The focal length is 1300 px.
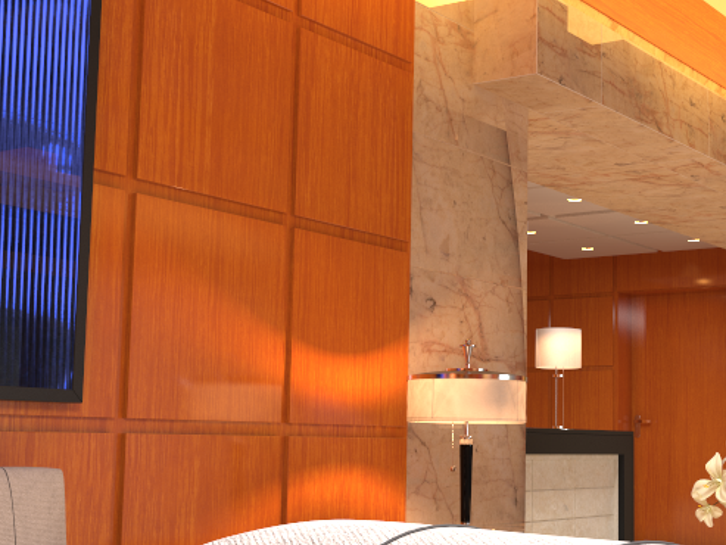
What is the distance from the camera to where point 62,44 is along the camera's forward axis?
4.20 meters

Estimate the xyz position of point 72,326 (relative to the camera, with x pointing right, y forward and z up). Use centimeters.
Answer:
(-89, 416, -17)

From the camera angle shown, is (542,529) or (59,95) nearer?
(59,95)

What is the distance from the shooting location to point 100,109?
4.38 meters

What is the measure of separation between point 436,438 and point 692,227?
4904 millimetres

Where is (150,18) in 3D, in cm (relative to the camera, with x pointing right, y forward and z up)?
(-72, 458, 87)

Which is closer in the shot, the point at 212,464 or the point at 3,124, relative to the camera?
the point at 3,124

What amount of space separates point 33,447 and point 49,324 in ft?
1.23

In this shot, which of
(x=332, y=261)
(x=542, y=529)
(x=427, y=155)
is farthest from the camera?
(x=542, y=529)

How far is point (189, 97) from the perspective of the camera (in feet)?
15.4

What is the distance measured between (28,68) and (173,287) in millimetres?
900

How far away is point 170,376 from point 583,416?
10006mm

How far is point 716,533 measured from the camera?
13.3 meters

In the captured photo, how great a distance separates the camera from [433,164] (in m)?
5.95

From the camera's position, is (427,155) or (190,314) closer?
(190,314)

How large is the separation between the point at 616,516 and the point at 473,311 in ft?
16.3

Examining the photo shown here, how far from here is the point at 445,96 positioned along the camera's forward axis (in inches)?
239

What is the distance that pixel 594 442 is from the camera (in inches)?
400

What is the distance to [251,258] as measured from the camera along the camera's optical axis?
4893mm

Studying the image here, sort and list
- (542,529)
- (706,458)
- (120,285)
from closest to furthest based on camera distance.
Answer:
(120,285), (542,529), (706,458)

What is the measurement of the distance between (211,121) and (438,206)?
58.9 inches

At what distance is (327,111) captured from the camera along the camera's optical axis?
5303 mm

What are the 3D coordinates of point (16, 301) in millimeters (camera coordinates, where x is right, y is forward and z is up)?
(-1020, 4004, -86)
